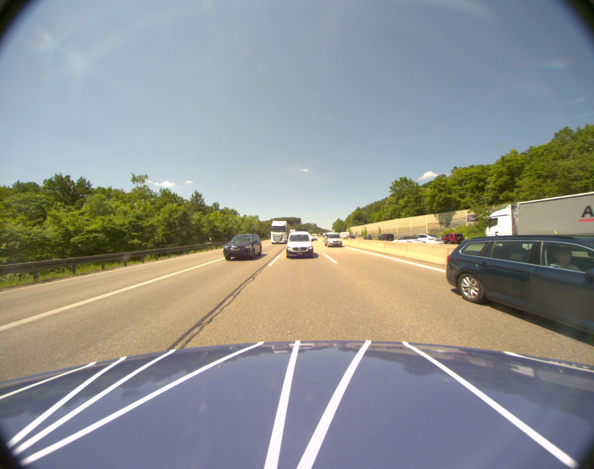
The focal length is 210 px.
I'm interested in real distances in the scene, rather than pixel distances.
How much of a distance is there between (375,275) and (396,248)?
6988 millimetres

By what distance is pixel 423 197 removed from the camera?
178 feet

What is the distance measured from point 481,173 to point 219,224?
55.9m

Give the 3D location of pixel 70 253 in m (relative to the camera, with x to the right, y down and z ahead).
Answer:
(-15.78, 1.15, 14.42)

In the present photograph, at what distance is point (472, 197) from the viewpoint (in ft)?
138

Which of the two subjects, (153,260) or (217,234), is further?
(217,234)

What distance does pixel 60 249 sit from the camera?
16006mm

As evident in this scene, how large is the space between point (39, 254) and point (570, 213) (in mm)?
33935

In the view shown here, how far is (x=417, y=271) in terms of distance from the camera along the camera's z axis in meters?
8.87

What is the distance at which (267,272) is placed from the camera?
9453 millimetres

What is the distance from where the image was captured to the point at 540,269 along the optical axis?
319 centimetres

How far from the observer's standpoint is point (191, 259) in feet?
50.6

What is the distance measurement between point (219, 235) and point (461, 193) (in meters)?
54.9

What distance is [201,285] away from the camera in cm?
717

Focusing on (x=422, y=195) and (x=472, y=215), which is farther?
(x=422, y=195)

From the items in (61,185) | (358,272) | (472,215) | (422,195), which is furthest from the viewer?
(422,195)

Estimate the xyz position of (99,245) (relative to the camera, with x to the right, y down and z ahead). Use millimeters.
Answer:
(-15011, 680, 15723)

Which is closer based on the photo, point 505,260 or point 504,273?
point 504,273

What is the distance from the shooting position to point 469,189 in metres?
45.5

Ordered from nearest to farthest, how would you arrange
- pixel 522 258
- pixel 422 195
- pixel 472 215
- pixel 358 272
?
1. pixel 522 258
2. pixel 358 272
3. pixel 472 215
4. pixel 422 195

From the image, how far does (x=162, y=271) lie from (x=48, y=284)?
3724 mm

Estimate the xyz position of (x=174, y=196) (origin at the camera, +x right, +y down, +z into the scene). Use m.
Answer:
(-37.52, -12.07, 63.05)

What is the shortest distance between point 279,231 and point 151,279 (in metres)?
27.1
